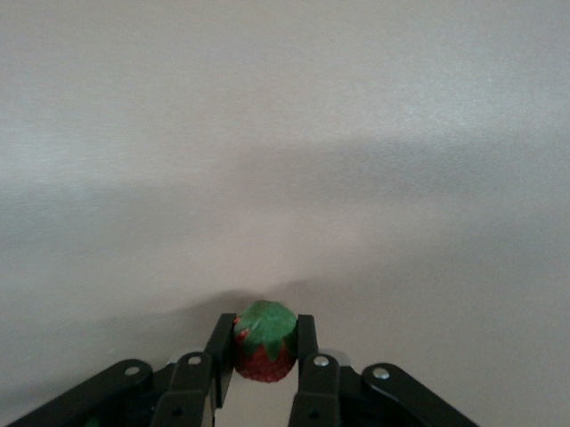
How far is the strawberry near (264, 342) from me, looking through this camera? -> 137 mm.
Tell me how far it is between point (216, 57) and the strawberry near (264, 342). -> 128 mm.
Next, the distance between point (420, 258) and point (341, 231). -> 47 mm.
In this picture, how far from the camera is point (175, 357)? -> 173 mm.
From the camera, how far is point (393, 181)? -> 176 mm.
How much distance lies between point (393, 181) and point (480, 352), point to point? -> 114 mm.
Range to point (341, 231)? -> 177 mm.
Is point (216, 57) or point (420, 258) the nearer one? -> Point (216, 57).
